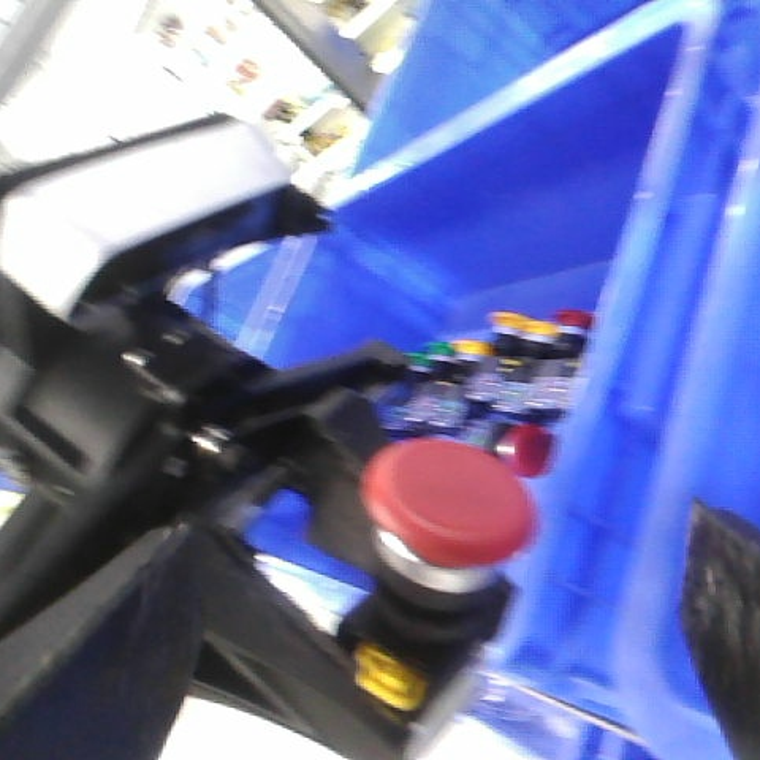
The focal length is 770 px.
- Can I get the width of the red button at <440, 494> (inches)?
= 1.4
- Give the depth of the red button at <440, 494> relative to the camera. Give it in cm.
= 16.0
